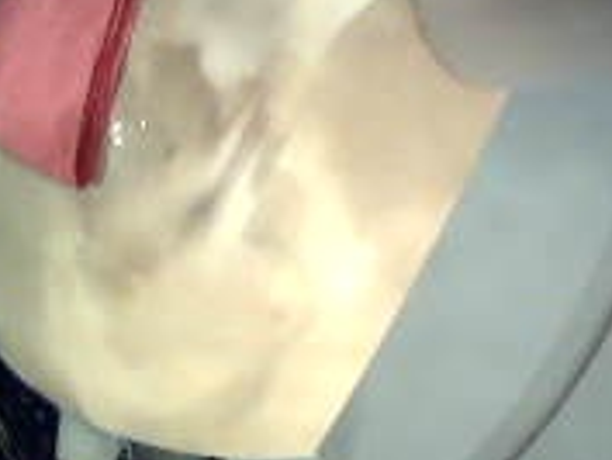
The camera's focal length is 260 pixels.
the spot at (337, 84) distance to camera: 186 mm
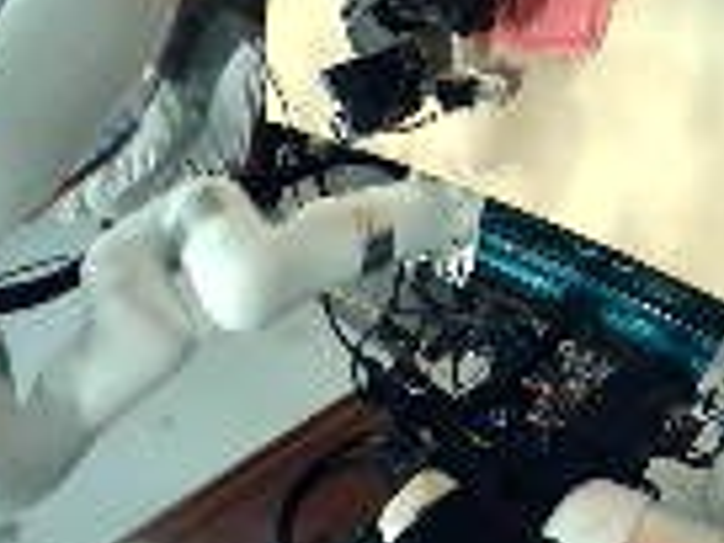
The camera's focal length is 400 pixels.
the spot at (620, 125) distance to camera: 280 mm
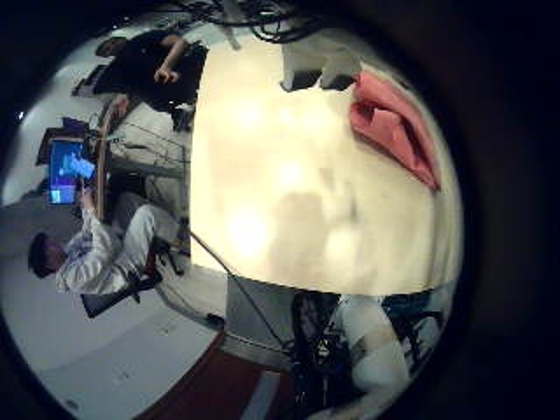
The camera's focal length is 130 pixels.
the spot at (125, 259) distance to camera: 711 mm
